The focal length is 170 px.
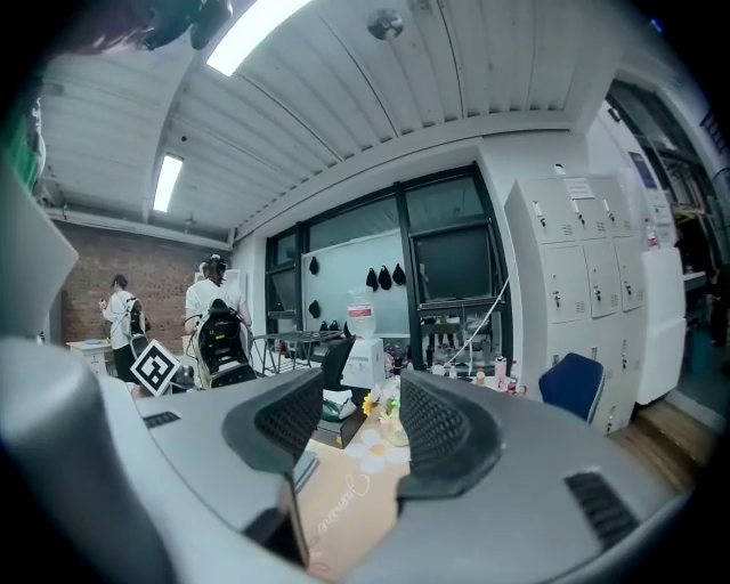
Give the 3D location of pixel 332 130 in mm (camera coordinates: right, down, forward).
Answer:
(-302, -1642, 1428)

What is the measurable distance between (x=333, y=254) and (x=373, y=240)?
2.103 feet

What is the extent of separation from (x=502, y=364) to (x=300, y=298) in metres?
2.629

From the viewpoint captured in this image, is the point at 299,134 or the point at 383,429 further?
the point at 299,134

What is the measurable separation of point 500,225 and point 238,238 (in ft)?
14.387

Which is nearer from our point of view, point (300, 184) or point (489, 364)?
point (489, 364)

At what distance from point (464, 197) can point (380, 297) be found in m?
1.555

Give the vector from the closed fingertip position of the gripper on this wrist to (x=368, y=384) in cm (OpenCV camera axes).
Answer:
(7.0, 75.8, 121.0)

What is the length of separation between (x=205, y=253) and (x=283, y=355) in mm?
2802

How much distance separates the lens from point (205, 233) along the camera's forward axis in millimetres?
2987

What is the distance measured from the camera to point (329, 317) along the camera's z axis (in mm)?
2394

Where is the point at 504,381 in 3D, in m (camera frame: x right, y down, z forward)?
(1.107, 0.730, 1.008)

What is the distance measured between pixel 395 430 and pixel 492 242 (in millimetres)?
1786

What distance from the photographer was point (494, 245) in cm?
140.1

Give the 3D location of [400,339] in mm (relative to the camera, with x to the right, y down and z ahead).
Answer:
(475, 628, 1999)

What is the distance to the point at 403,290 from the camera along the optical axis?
1903 millimetres

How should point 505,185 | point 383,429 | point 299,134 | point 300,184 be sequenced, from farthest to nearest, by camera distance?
point 300,184
point 299,134
point 505,185
point 383,429

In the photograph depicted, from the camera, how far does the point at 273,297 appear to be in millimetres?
3085

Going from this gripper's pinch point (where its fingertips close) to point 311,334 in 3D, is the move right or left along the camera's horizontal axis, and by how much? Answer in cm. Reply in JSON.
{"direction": "left", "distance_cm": 48.3}

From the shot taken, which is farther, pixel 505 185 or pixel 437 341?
pixel 437 341

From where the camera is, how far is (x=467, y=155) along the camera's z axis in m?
1.413

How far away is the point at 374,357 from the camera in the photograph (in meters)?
1.382

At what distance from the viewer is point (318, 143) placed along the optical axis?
1570 mm

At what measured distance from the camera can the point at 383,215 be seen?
2150 mm

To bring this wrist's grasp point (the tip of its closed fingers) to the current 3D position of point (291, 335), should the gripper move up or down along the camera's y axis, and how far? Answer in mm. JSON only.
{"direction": "down", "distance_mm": 440}

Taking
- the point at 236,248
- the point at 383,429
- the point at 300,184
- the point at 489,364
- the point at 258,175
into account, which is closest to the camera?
the point at 383,429

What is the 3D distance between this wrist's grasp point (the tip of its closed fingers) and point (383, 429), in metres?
0.503
